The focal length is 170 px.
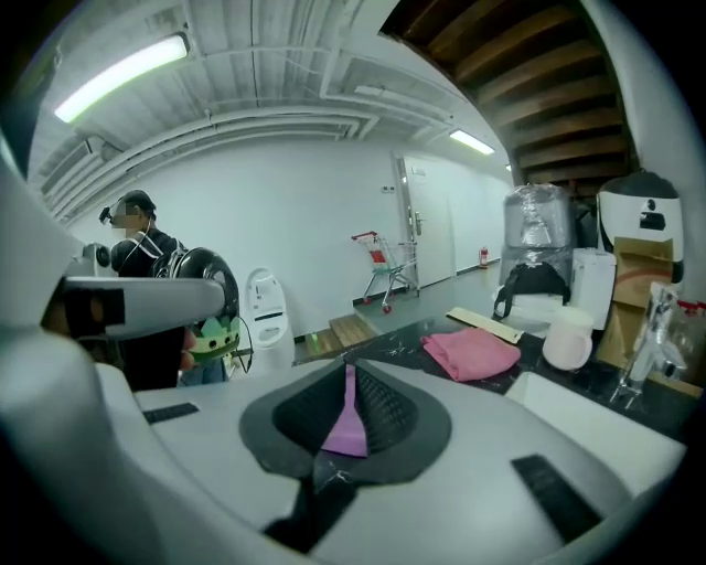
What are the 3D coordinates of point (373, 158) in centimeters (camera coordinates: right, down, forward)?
(31.6, -162.3, 196.2)

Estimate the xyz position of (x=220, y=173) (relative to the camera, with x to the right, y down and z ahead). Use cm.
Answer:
(-145.1, -116.9, 140.0)

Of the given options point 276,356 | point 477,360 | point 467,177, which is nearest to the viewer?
point 477,360

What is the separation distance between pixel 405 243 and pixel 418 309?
922 millimetres

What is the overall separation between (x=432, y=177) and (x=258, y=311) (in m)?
3.13

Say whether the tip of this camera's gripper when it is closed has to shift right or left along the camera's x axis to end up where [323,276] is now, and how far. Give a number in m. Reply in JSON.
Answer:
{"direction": "left", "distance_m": 0.305}

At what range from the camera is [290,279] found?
72.30 inches

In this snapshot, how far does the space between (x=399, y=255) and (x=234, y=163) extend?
2363 millimetres

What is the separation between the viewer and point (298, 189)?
1.73 m

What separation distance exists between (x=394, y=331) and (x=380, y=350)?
83mm

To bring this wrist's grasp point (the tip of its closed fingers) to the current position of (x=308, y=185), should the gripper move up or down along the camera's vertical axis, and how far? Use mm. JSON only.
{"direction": "up", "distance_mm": 1123}

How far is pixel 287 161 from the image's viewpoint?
1.63m

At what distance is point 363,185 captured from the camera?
197.5 centimetres

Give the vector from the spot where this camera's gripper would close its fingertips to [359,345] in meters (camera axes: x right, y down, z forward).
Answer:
(0.028, 0.105, 0.266)

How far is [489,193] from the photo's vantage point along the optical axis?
2.87 meters

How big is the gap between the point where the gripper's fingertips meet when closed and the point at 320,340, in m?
1.86

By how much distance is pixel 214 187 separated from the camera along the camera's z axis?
4.617ft

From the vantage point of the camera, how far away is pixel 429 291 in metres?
2.22

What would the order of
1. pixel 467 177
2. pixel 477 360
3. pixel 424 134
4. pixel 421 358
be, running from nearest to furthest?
pixel 477 360 → pixel 421 358 → pixel 424 134 → pixel 467 177

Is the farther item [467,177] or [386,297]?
[467,177]

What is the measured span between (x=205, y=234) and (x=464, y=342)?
2240mm

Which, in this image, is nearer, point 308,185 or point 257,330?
point 257,330

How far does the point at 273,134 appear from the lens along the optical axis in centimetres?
139.2

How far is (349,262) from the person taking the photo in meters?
2.04

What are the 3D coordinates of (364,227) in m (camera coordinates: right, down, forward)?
(0.184, -0.639, 2.052)

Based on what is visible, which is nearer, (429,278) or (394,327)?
(394,327)

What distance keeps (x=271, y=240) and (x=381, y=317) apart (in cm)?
146.1
